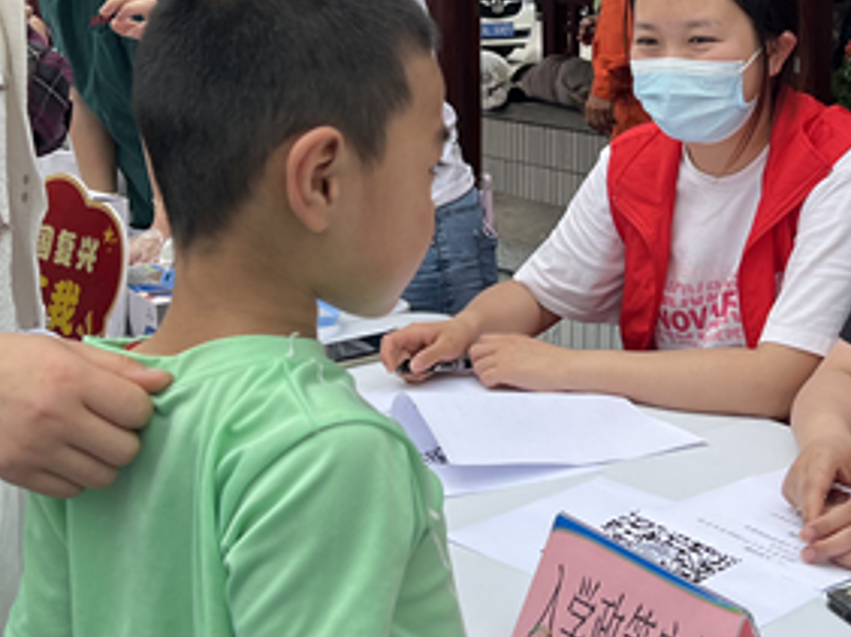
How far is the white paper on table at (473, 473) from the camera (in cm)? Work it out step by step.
Opposite edges: (395, 394), (567, 470)
Real size ~ 23.0 cm
Size in pixels = sqrt((567 - 395)**2 + (470 - 394)**2) = 188 px
Focal length ~ 1400 px
Distance from the camera = focal length * real size / size in pixels = 1400 * 23.0 / 188 = 171.3 cm
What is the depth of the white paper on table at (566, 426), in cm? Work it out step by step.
Opposite edges: (433, 437), (698, 437)
Real size ~ 35.1 cm
Size in pixels = 698 - 433 = 265 px
Distance from the camera = focal length * real size / size in pixels = 1400 * 35.1 / 265 = 185.4 cm
